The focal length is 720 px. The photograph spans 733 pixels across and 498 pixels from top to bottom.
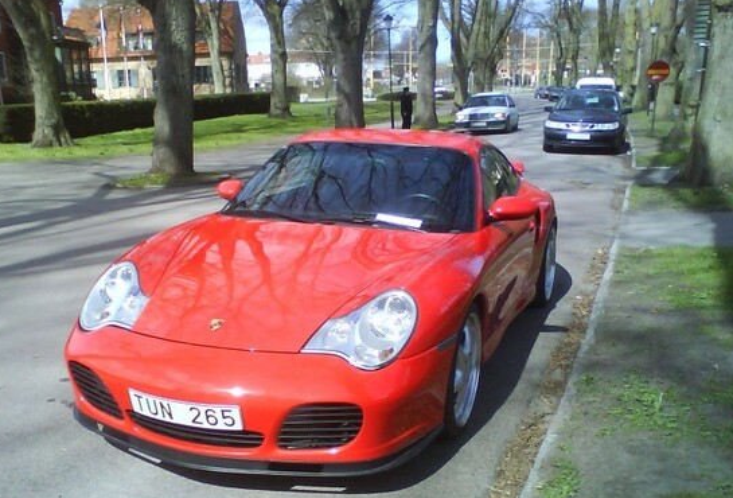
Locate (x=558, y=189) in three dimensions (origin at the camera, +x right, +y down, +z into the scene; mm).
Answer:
(3409, -1059, 12853)

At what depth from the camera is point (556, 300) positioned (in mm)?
6202

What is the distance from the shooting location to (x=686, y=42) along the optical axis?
2339 cm

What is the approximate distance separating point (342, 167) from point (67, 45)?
45.1 metres

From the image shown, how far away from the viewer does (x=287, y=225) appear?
13.2 ft

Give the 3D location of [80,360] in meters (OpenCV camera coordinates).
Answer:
(-1.27, 0.49, 3.17)

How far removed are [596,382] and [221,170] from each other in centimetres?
1355

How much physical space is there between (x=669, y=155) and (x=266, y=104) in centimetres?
3438

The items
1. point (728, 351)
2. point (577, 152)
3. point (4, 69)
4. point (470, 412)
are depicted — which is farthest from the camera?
point (4, 69)

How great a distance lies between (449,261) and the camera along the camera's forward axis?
3.57m

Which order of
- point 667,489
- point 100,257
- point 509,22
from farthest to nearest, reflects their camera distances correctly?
point 509,22
point 100,257
point 667,489

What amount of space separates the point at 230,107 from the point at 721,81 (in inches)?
1340

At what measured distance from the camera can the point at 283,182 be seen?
15.0ft

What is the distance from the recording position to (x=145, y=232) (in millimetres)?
9106

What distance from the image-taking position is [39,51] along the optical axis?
20.1 metres

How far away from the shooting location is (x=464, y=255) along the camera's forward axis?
12.2 feet

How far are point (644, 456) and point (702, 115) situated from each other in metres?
8.95

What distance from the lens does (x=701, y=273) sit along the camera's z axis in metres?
6.41

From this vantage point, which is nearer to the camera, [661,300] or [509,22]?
[661,300]

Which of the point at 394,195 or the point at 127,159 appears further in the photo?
the point at 127,159

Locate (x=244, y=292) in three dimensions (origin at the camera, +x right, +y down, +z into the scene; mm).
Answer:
(-563, 201, 3298)

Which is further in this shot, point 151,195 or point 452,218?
point 151,195

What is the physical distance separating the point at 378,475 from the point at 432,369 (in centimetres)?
60
